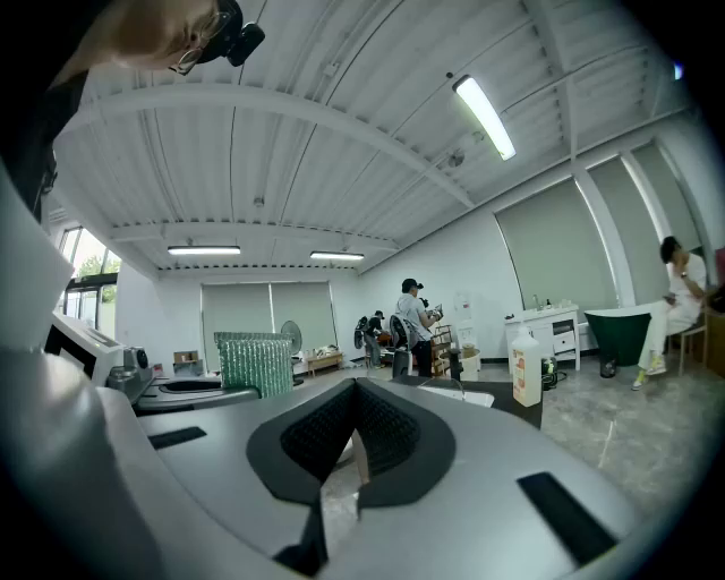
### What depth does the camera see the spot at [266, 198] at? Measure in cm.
It's 179.9 cm away.

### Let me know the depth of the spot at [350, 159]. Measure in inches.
59.8 in.

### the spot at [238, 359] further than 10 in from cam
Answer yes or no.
No.

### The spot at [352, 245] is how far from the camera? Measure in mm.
Depth: 3155 mm.

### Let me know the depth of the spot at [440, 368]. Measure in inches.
100.8 in, roughly.

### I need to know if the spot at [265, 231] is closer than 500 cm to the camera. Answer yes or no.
Yes.

